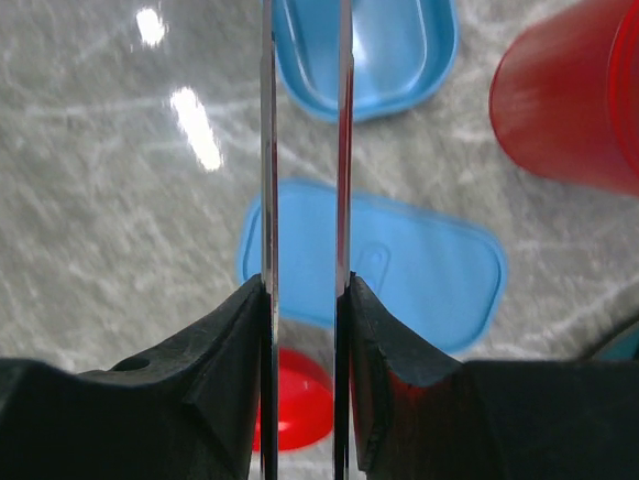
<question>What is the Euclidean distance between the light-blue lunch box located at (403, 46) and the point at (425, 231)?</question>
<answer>121 millimeters</answer>
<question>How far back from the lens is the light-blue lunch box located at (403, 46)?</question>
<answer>269 millimeters</answer>
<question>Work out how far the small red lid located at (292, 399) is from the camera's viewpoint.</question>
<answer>321 millimeters</answer>
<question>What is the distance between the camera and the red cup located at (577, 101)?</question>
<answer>176 millimeters</answer>
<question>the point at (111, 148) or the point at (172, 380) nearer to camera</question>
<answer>the point at (172, 380)</answer>
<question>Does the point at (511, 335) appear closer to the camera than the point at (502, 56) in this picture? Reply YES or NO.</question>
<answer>NO</answer>
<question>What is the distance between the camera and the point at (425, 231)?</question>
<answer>297 millimeters</answer>
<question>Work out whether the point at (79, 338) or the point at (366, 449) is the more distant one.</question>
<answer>the point at (79, 338)</answer>
